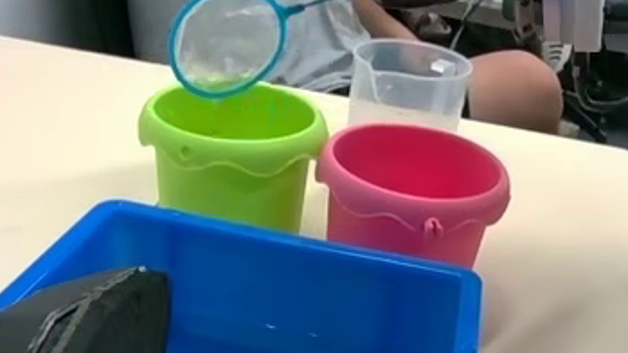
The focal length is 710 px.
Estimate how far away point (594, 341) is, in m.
0.442
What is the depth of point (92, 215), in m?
0.356
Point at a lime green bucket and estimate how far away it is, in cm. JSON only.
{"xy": [234, 153], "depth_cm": 41.7}
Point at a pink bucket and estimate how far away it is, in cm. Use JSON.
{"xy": [394, 208], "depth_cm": 39.1}
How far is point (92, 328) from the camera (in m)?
0.073
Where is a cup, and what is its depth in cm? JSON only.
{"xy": [407, 81], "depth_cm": 53.4}
